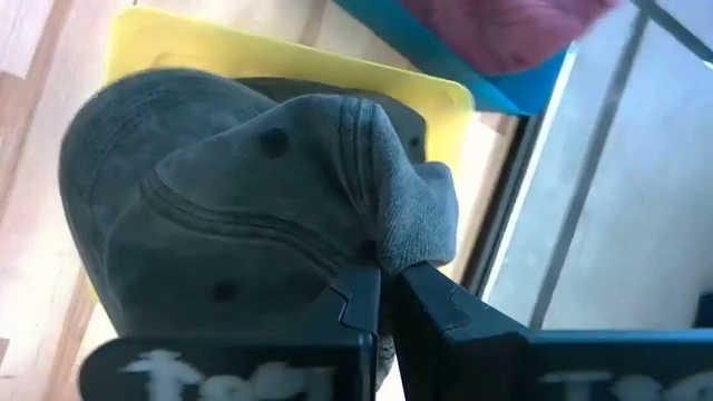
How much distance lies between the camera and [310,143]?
0.362 ft

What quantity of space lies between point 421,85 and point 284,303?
0.772ft

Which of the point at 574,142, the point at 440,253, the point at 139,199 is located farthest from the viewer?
the point at 574,142

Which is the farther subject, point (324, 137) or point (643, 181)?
point (643, 181)

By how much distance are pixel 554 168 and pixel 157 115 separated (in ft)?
5.221

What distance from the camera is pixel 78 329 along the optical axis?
27.9 cm

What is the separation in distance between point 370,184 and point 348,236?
0.017 metres

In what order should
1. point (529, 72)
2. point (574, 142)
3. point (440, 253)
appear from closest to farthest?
point (440, 253), point (529, 72), point (574, 142)

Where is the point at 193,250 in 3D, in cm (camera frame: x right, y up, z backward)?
(-5.0, -1.5, -11.2)

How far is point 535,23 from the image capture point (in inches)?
9.34

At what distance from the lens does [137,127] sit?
126 millimetres

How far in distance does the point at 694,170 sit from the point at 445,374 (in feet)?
7.772

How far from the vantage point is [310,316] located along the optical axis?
63 mm

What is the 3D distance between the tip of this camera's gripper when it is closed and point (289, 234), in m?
0.032

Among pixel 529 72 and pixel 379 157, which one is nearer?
pixel 379 157

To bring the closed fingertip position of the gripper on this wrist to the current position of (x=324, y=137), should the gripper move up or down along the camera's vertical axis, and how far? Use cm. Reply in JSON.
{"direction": "up", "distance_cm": 3.7}

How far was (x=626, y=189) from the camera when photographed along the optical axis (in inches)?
63.60

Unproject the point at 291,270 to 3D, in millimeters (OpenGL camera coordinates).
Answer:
(-19, -21, -109)

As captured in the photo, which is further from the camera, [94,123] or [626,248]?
[626,248]

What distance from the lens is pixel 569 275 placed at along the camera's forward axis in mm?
1559

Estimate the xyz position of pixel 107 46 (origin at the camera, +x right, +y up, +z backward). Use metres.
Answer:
(-0.182, 0.114, -0.264)

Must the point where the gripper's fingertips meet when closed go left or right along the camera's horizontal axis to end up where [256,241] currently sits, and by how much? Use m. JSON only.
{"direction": "left", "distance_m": 0.041}

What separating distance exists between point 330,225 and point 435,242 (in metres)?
0.031

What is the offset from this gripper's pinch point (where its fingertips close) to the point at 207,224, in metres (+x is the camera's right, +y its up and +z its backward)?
(-0.056, 0.011, -0.003)

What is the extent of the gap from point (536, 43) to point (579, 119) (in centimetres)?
147.1

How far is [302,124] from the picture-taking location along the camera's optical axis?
11.2 centimetres

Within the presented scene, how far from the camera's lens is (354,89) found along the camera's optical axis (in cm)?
29.5
